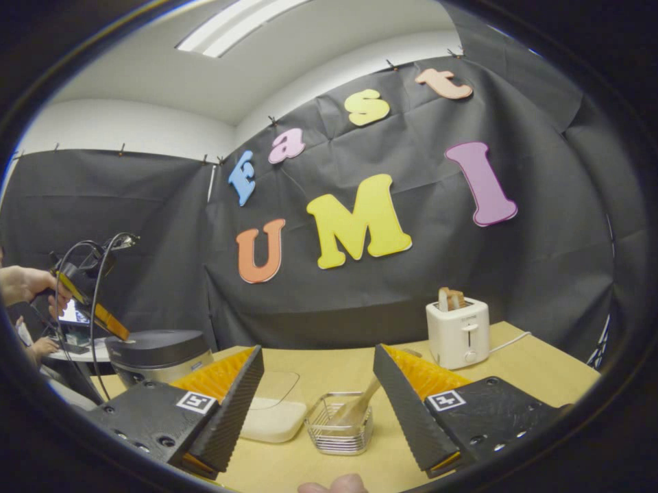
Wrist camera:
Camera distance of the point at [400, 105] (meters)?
0.733

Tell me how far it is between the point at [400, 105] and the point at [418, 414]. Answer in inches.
40.9

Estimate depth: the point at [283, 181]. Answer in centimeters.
104.1

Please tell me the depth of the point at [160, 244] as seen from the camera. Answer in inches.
41.9

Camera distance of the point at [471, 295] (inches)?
22.6

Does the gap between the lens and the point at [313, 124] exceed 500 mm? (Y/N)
Y.

